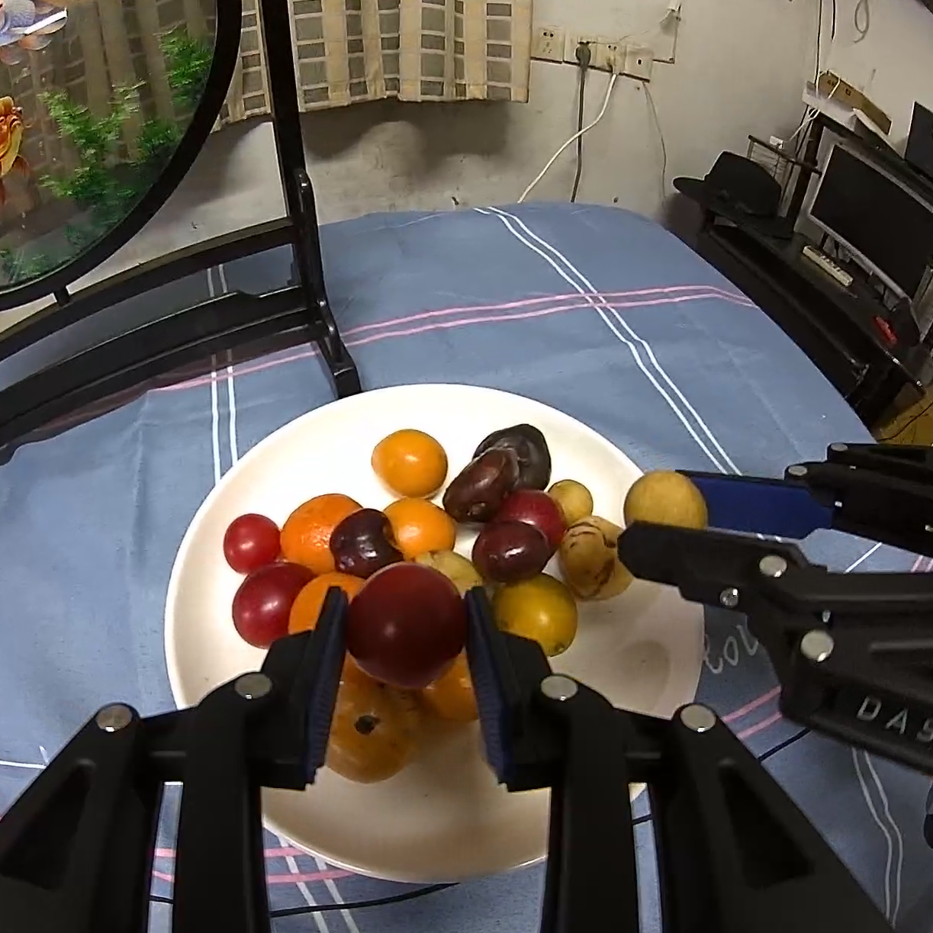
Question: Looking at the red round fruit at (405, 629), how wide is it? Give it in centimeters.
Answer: 2.8 cm.

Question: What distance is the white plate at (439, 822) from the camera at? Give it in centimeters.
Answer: 15.3 cm.

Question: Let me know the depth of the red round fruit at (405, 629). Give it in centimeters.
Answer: 10.5 cm.

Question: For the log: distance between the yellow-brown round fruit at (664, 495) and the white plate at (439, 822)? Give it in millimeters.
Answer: 153 mm.

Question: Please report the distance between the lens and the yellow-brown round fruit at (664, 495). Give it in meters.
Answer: 0.118 m.

